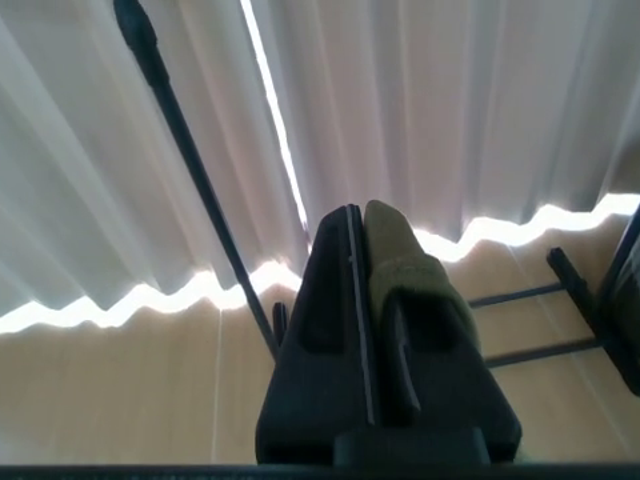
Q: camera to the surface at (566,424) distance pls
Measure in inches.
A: Around 34.0in.
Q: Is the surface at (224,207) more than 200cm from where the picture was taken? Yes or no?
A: no
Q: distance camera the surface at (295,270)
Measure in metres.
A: The camera is 1.169m from the surface at (295,270).
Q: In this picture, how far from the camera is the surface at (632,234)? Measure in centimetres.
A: The surface at (632,234) sits about 83.3cm away.
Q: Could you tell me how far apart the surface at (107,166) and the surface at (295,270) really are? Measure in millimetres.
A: Approximately 517mm.
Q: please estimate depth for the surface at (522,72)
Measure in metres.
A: The depth is 0.818m.
